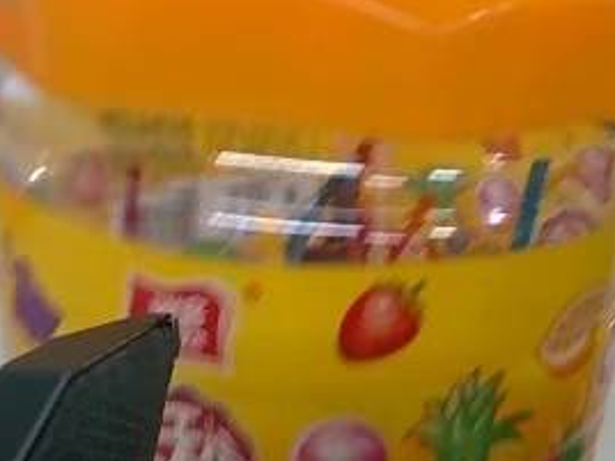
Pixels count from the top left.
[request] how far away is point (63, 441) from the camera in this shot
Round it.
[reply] The picture puts point (63, 441) at a depth of 7 centimetres.
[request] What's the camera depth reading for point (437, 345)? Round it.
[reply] In this image, the depth of point (437, 345) is roughly 13 centimetres.
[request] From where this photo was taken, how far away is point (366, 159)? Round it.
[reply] Point (366, 159) sits 12 centimetres from the camera.
